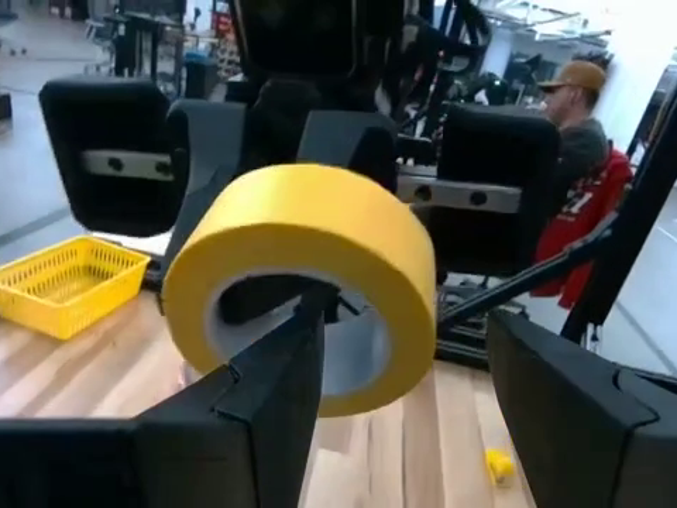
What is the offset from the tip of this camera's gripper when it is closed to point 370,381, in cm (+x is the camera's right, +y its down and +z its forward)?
(-0.9, 1.1, 0.2)

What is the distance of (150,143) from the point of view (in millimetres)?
182

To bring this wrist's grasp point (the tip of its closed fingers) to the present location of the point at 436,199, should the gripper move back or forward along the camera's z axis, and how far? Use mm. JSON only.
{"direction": "forward", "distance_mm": 60}

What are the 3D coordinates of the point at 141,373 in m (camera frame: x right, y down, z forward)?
(-0.220, 0.134, 0.524)

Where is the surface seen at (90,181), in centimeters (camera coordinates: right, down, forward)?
(-10.0, -2.9, 19.1)

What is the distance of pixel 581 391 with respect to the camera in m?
0.066

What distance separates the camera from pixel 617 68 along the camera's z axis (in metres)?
4.205

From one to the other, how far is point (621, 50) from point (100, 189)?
5.209 metres

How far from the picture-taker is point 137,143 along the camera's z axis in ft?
0.597

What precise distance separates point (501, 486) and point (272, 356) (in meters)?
0.489

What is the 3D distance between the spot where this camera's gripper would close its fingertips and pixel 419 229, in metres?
0.026

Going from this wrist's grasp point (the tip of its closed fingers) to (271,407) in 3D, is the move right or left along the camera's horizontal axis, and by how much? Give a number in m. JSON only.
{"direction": "left", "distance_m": 0.027}

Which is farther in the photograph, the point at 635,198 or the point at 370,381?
the point at 635,198

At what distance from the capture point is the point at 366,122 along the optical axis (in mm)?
149

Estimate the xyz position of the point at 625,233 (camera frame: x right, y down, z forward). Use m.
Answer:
(0.357, -0.025, 0.543)

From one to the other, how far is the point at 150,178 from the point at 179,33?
16.608 feet

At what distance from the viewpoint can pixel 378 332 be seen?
0.110 metres

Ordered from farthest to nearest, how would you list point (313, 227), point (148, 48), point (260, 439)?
point (148, 48) → point (313, 227) → point (260, 439)

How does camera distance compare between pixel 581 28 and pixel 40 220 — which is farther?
pixel 581 28

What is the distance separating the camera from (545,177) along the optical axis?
158 mm

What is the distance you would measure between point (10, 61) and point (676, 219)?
6.621 metres

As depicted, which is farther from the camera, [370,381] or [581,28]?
[581,28]

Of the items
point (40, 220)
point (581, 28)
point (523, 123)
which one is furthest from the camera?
point (581, 28)

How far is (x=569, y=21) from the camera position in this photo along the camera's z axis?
13.584ft

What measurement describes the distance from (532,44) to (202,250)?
4923 mm

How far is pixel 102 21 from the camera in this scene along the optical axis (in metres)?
4.667
